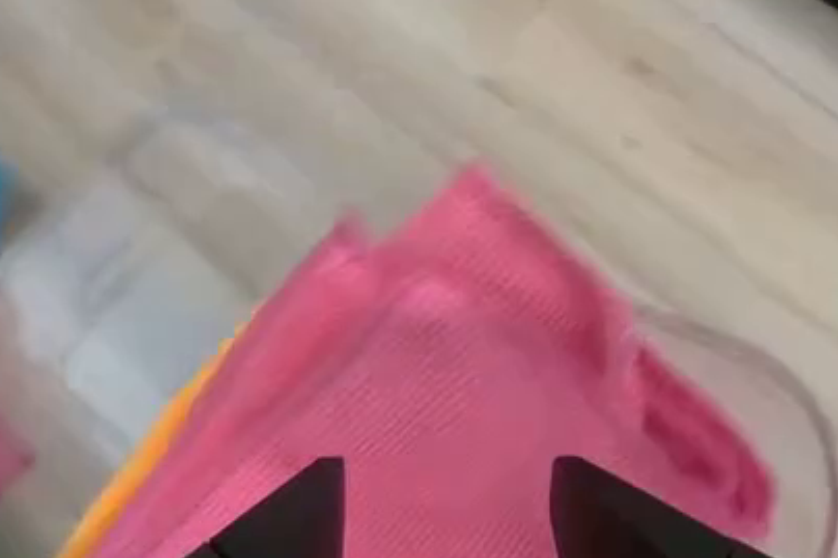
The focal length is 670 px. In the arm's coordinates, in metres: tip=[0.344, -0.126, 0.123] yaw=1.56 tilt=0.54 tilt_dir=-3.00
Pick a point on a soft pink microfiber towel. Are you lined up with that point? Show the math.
Soft pink microfiber towel: pixel (438, 359)
Where the gripper would land: (459, 484)
Offset right in the picture ≈ -0.004 m
Offset up in the picture ≈ 0.027 m
Picture right, in the arm's axes = (cos(yaw), sin(yaw)) = (cos(1.56), sin(1.56)) = (0.011, 1.000)
Picture up, in the arm's axes = (-sin(yaw), cos(yaw)) = (-1.000, 0.011)
Move = offset right * picture right + offset up * picture up = -0.004 * (0.011, 1.000) + 0.027 * (-1.000, 0.011) = (-0.027, -0.004) m
Goal = tip + move = (0.344, -0.126) + (-0.027, -0.004) = (0.317, -0.130) m
Distance to move = sqrt((-0.027)^2 + (-0.004)^2) = 0.027 m
Lined up (within 0.02 m)? 0.027 >= 0.02, so no
